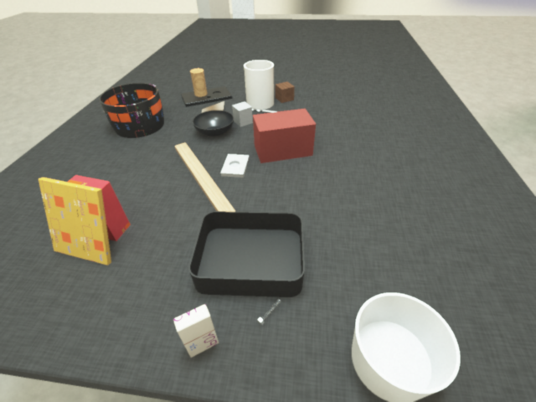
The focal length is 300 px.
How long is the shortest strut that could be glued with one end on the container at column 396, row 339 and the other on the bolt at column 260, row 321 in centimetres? 9
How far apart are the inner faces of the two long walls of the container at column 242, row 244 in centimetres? 11
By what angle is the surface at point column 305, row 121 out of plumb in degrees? 89
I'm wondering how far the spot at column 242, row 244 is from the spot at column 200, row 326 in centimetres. 16
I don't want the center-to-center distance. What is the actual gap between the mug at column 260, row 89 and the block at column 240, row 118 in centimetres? 5
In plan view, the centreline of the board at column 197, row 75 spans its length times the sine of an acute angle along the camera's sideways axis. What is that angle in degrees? 70
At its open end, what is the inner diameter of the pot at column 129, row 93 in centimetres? 12
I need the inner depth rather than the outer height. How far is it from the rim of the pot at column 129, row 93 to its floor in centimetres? 8
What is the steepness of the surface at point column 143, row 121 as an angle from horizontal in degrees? 86
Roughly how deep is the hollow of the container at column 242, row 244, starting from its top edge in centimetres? 4
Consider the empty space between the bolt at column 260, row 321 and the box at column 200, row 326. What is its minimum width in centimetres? 5
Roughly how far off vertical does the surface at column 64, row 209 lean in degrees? 21
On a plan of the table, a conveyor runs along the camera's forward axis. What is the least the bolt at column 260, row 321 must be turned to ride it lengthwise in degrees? 43
